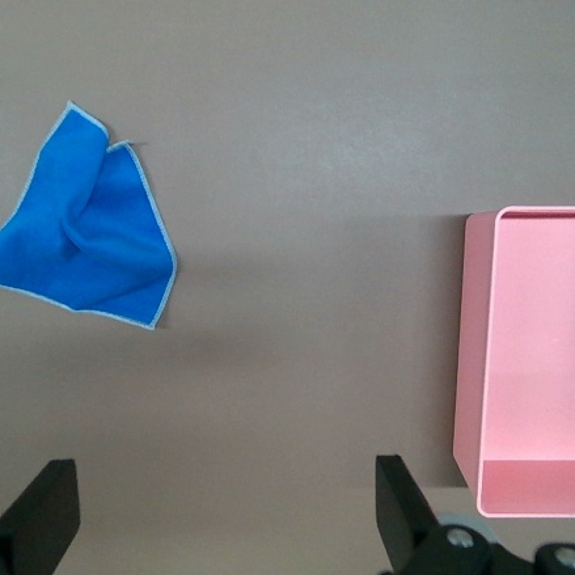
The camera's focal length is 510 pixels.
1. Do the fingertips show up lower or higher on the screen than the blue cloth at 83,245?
lower
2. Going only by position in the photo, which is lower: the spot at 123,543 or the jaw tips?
the spot at 123,543
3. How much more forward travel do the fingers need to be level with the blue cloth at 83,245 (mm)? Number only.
405
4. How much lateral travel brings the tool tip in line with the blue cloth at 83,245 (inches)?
left by 7.2
